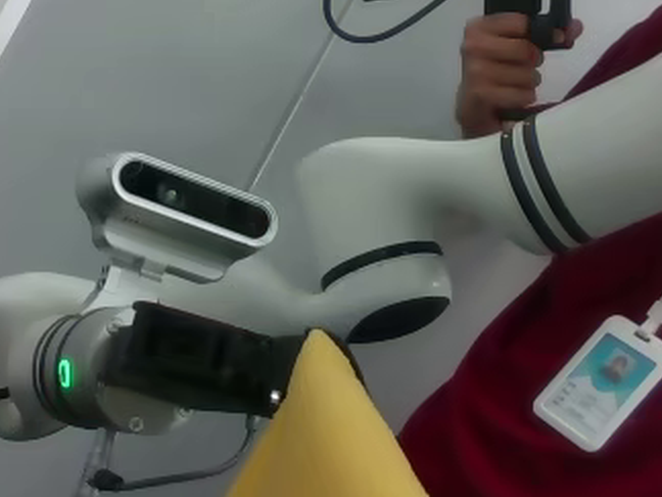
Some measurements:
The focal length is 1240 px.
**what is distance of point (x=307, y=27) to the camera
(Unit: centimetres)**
146.3 centimetres

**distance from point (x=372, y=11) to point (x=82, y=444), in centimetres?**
60.9 centimetres

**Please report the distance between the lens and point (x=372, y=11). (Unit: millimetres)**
1454 millimetres

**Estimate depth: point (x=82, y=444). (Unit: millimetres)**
1441 millimetres

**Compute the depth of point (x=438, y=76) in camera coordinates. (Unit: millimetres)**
1445 millimetres

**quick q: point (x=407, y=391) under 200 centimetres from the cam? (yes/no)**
Yes

